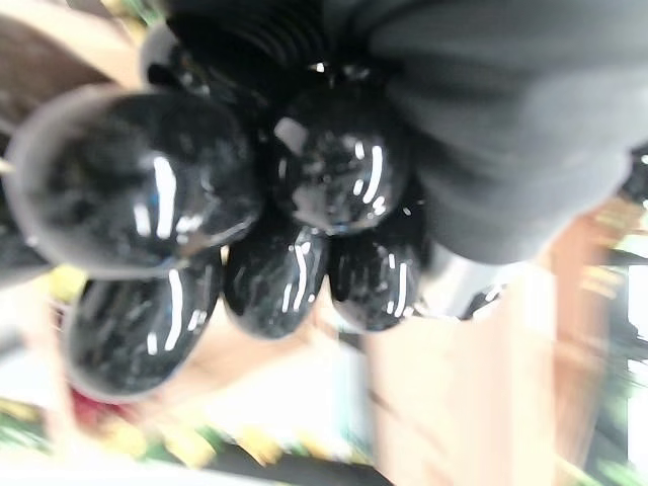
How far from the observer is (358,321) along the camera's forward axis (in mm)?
77

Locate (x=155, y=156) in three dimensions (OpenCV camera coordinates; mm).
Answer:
(-25, -15, 46)

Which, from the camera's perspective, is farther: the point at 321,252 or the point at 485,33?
the point at 321,252

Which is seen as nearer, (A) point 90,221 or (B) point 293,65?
(A) point 90,221

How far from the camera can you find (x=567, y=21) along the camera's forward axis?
0.120 feet

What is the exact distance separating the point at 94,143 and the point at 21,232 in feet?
0.063

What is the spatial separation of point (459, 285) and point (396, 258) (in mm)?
17

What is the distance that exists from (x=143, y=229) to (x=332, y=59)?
0.047 metres

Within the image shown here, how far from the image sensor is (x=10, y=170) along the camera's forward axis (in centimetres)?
4.7

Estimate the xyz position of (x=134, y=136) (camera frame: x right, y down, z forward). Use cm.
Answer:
(-2.8, -1.8, 4.6)

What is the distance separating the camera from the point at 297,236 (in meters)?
0.065

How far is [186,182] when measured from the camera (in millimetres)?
49

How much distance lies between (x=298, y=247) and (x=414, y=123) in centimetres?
3.2

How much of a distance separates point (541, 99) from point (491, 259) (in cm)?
3.2

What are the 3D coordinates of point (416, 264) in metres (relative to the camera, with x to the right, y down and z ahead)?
(0.020, 0.001, 0.073)

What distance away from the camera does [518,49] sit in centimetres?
4.0

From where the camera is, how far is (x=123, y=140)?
45 mm

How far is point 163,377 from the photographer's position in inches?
2.55

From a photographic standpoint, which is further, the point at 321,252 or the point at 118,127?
the point at 321,252

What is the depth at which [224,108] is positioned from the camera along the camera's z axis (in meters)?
0.057
